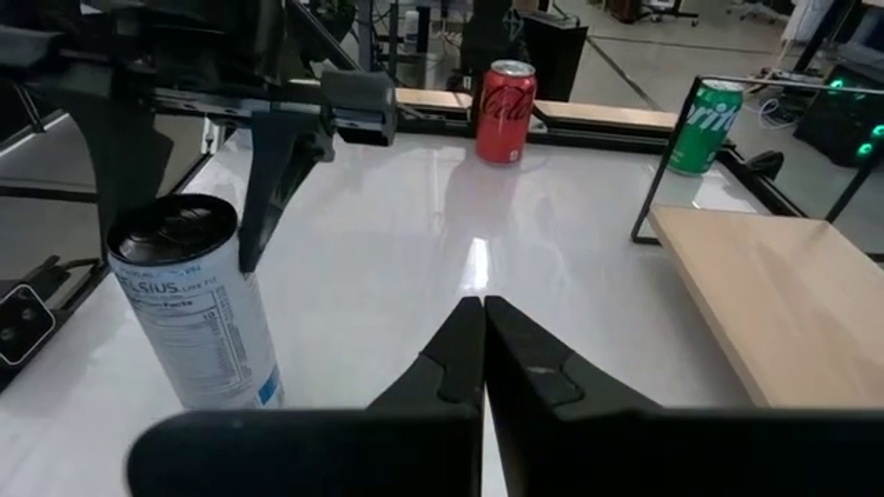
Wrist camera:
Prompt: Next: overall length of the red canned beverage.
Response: Approximately 128 mm.

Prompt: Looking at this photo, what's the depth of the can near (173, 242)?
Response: Approximately 199 mm.

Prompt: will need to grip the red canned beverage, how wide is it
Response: Approximately 64 mm.

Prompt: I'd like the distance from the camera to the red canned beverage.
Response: Approximately 546 mm.

